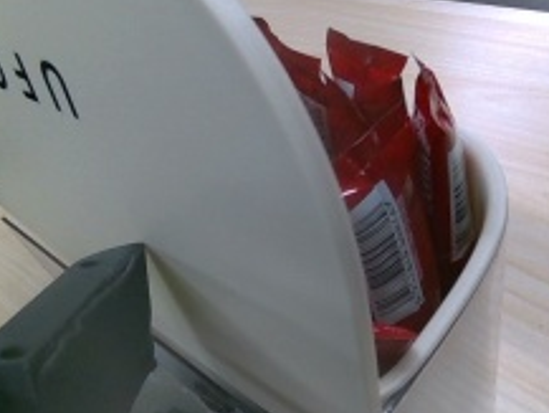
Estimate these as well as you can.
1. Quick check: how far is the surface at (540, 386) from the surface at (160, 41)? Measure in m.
0.210 meters
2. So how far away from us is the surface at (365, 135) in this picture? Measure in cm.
10.3 centimeters
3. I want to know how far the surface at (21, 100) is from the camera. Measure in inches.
4.4 inches
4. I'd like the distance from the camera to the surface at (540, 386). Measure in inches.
8.3 inches
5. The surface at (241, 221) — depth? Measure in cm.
7.7 centimeters
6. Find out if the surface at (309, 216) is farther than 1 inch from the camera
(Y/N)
Y
